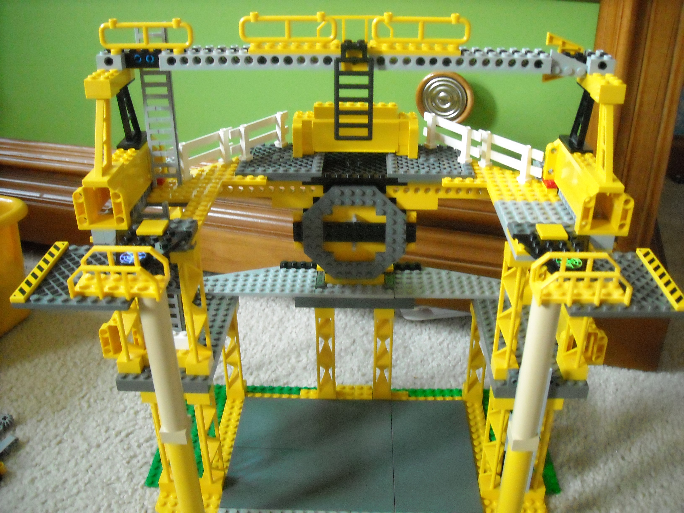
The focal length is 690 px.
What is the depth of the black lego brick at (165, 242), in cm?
43.7
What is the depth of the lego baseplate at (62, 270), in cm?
40.3
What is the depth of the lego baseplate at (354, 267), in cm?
53.3
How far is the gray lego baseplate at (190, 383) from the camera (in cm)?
52.3
